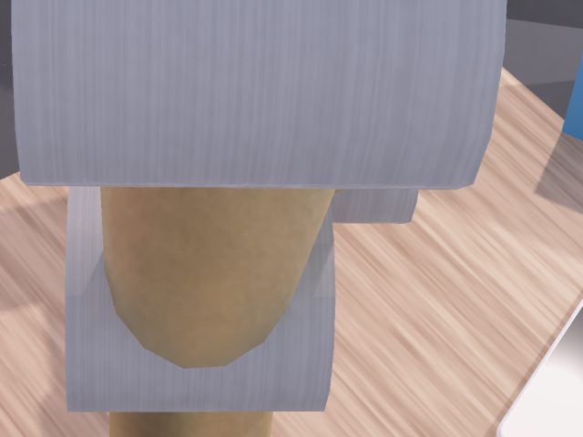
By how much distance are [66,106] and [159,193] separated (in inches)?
2.70

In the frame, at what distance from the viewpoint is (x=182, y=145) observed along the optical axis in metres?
0.269

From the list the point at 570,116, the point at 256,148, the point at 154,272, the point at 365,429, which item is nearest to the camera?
the point at 256,148

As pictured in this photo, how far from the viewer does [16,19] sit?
0.832ft

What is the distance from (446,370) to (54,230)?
0.625 ft

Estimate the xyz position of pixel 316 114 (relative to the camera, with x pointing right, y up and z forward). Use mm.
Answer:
(4, 17, 266)

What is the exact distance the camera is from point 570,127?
832mm

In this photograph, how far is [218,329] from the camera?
0.430 metres

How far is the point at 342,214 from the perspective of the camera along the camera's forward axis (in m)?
0.618

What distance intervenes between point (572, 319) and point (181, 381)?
310 millimetres

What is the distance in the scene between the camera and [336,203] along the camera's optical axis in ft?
2.003

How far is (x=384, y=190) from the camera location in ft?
1.994

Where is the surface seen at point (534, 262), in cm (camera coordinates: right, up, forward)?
(11.3, -2.1, 77.9)

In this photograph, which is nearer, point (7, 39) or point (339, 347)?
point (339, 347)

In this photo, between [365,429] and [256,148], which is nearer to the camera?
[256,148]

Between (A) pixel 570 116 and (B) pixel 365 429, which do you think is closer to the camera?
(B) pixel 365 429

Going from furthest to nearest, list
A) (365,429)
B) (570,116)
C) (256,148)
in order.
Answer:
(570,116) → (365,429) → (256,148)

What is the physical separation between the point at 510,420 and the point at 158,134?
46.7cm

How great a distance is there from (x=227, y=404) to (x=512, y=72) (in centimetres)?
41.8

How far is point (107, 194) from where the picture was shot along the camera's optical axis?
1.241 ft

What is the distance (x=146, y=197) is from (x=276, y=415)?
1.262ft

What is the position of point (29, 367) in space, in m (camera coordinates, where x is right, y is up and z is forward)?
(-0.112, -0.064, 0.717)

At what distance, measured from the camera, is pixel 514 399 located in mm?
726
